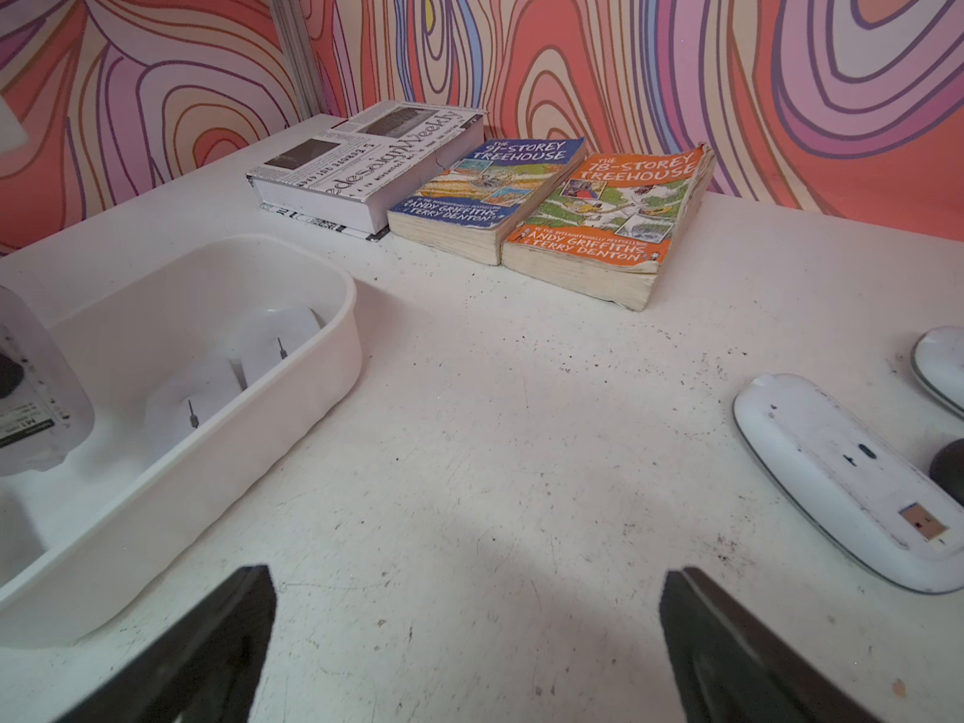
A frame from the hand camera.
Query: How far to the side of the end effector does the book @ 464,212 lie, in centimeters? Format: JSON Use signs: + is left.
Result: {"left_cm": 1.3}
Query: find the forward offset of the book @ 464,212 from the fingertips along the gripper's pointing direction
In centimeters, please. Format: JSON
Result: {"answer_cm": 33.9}
